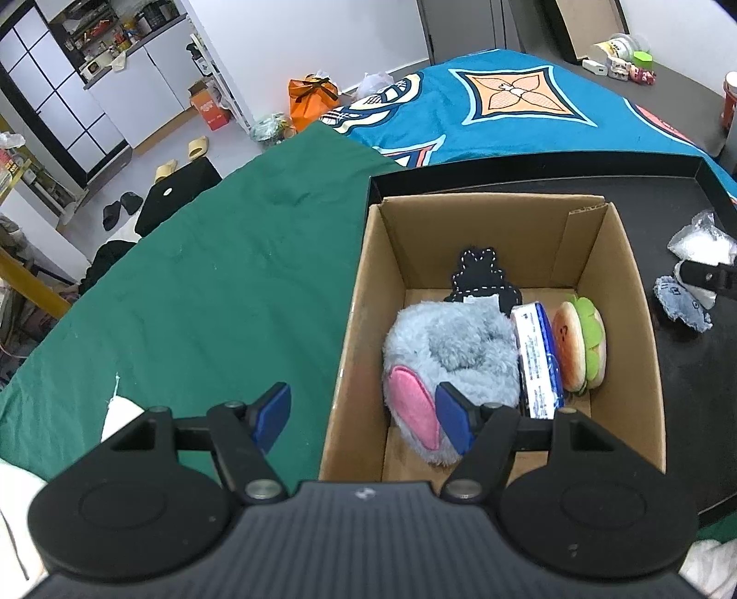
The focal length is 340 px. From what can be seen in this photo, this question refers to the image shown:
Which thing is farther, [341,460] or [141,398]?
[141,398]

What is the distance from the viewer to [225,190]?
46.4 cm

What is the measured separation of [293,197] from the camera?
0.41 metres

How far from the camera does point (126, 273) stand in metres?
0.44

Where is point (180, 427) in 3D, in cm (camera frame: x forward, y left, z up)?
(8.3, 5.2, -3.4)

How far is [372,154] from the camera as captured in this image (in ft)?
1.33

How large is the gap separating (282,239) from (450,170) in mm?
200

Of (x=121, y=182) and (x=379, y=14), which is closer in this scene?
(x=379, y=14)

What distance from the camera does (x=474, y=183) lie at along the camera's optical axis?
328 mm

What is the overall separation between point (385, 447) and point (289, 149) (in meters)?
0.44

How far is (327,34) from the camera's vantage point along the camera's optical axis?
1085 mm

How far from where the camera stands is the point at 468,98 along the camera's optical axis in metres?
0.42

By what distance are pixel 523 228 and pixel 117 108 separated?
270.0 cm

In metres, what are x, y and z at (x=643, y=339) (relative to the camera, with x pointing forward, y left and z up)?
(0.127, -0.139, -0.016)

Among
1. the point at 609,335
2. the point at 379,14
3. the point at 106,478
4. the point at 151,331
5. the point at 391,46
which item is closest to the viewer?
the point at 106,478

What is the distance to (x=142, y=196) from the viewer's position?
160.1cm

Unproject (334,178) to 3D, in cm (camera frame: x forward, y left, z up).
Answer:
(40.5, 3.6, 15.9)

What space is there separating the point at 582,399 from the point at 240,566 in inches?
9.18

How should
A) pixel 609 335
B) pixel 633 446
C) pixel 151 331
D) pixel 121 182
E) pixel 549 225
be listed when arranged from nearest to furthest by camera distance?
pixel 633 446
pixel 609 335
pixel 549 225
pixel 151 331
pixel 121 182

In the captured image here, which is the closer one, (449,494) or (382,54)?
(449,494)

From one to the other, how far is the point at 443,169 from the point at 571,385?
0.794 feet

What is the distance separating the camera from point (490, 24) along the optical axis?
908 millimetres

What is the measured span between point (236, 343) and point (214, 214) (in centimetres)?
22.4
